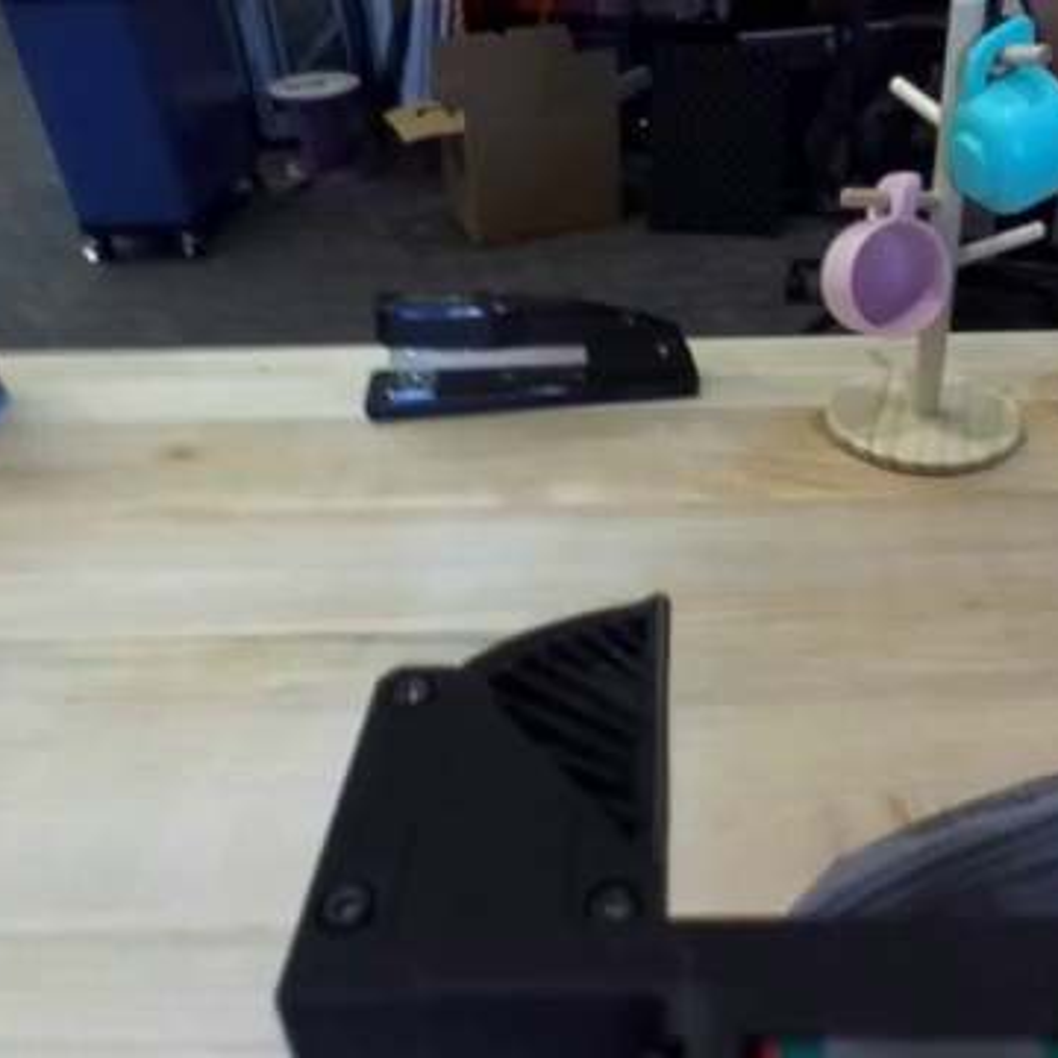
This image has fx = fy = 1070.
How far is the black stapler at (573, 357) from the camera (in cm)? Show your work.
Physical size ≈ 16.5 cm
Opposite edges: (392, 357), (692, 357)
Size in pixels = 692 - 392 = 300 px
Distance from the camera = focal length · physical size / size in pixels = 1070 · 16.5 / 300 = 58.9 cm
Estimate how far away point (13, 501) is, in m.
0.530
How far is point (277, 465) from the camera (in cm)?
55.1
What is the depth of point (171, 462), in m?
0.555
